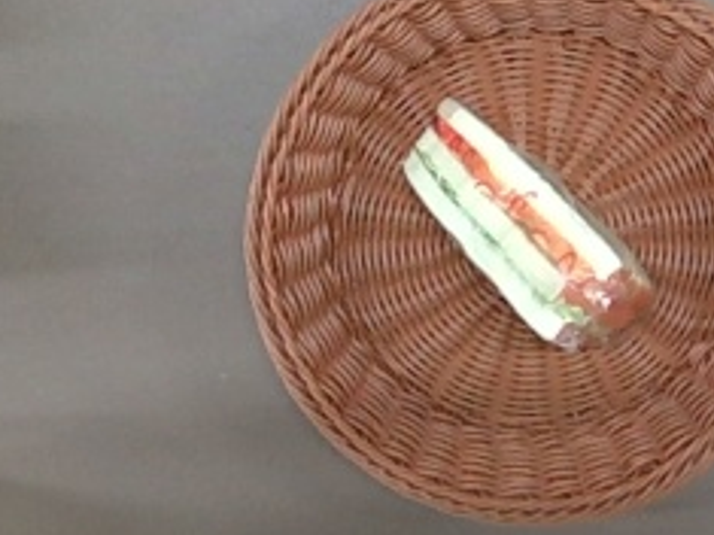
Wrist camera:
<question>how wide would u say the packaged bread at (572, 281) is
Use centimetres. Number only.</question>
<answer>5.6</answer>
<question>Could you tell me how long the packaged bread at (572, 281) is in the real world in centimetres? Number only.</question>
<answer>13.2</answer>
